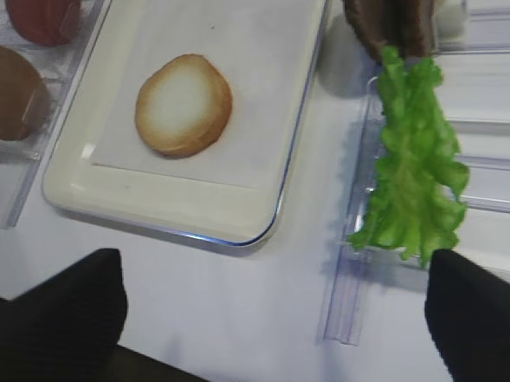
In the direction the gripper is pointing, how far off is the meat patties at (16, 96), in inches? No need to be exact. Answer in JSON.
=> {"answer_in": 13}
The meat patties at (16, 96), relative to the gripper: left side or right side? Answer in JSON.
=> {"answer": "left"}
